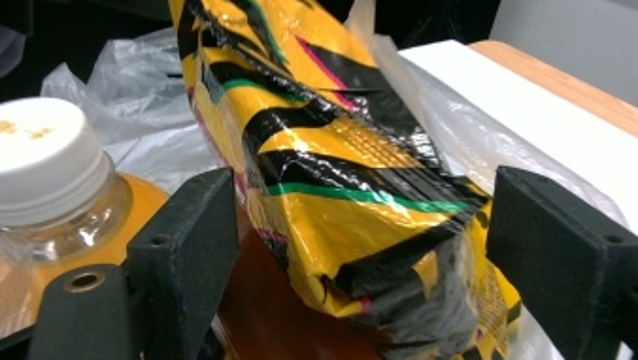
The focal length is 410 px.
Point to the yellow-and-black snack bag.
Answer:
(346, 176)

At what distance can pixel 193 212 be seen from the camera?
77 millimetres

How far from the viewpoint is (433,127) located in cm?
37.5

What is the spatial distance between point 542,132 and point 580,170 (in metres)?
0.054

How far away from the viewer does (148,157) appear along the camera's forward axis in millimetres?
332

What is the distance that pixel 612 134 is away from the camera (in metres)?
0.370

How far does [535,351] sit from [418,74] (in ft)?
1.036

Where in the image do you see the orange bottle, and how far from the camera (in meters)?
(34, 187), 0.092 meters

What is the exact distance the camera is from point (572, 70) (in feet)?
4.371

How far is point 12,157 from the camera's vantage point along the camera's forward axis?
9.0 cm

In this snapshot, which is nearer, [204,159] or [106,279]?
[106,279]

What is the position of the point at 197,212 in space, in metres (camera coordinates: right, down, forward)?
(-0.023, 0.006, 0.077)

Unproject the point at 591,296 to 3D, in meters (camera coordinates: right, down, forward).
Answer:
(0.046, 0.020, 0.068)

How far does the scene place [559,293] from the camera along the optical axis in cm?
7.5

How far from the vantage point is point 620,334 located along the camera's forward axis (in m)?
0.068

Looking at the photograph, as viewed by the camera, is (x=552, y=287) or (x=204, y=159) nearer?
(x=552, y=287)

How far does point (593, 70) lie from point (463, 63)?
109.8cm

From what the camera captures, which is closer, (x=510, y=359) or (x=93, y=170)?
(x=93, y=170)

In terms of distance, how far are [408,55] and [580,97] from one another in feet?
0.648
